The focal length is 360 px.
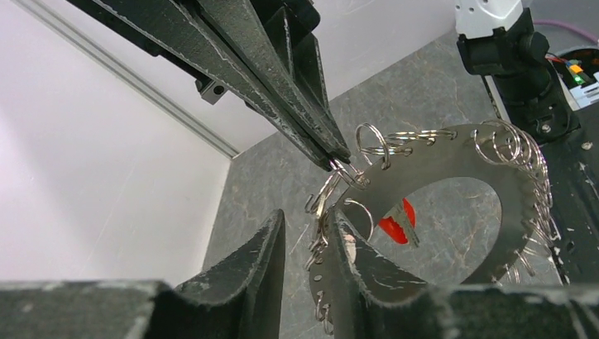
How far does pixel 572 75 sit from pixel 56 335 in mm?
631

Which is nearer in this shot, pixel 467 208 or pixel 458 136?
pixel 458 136

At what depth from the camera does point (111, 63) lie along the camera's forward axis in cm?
90.6

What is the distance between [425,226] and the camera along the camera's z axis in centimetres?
51.6

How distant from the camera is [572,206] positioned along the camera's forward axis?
1.310 feet

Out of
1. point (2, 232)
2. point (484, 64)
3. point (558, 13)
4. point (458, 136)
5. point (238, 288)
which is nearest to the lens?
point (238, 288)

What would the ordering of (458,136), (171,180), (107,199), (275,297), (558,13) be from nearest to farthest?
(275,297), (458,136), (558,13), (107,199), (171,180)

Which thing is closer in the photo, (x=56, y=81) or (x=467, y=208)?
(x=467, y=208)

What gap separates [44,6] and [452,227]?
96.4 centimetres

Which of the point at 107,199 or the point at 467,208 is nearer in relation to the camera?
the point at 467,208

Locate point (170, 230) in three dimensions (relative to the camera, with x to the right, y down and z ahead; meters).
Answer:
(-0.314, 0.148, 0.876)

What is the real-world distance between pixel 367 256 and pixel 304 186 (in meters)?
0.676

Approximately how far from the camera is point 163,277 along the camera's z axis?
0.818 metres

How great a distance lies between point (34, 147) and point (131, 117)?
0.236 m

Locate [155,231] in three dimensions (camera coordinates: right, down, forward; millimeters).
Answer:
(-338, 147, 845)

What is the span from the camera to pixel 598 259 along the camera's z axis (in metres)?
0.356

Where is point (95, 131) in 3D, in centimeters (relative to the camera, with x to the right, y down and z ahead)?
(-46.6, -8.6, 82.8)

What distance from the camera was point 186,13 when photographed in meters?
0.136

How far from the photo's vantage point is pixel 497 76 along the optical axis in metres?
0.480

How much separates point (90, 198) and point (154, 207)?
0.468 feet

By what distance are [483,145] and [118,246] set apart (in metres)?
0.792

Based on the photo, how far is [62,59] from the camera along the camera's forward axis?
833mm

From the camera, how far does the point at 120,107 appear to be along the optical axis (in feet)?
2.965
